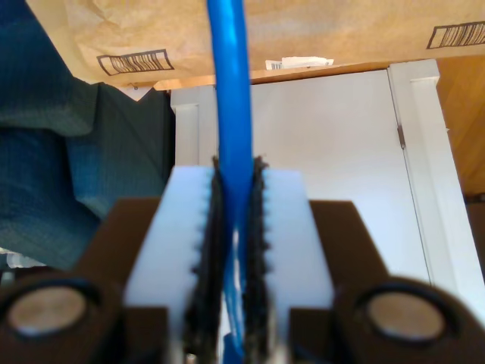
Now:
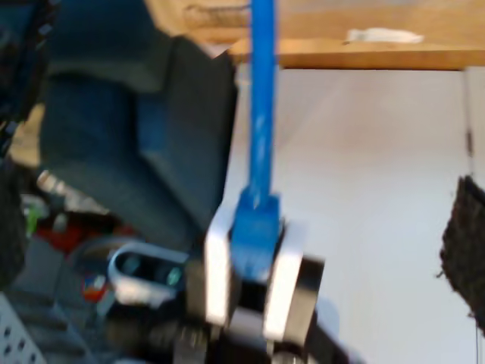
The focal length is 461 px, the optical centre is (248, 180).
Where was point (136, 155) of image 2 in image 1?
[75, 201]
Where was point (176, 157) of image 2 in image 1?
[118, 195]
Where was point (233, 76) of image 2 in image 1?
[167, 103]
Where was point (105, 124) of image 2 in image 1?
[37, 175]
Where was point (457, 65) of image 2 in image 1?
[381, 65]
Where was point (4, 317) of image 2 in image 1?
out of view
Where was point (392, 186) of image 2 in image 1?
[337, 189]
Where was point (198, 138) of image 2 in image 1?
[139, 171]
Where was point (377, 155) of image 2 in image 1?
[318, 161]
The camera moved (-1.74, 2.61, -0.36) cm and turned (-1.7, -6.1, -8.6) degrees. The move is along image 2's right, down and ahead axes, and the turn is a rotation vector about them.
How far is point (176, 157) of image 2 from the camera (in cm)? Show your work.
In image 1: (118, 195)
Lens distortion: small
Corrected for the turn = (118, 195) rotated by (1.7, 6.1, 8.6) degrees = (170, 166)
Disparity in y = 166 - 157 = 9 px, too small to triangulate
Estimated depth: about 134.8 cm
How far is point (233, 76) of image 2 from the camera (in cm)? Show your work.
In image 1: (167, 103)
Lens distortion: small
Corrected for the turn = (167, 103) rotated by (1.7, 6.1, 8.6) degrees = (230, 82)
Disparity in y = 82 - 76 = 6 px, too small to triangulate
Estimated depth: about 218.0 cm
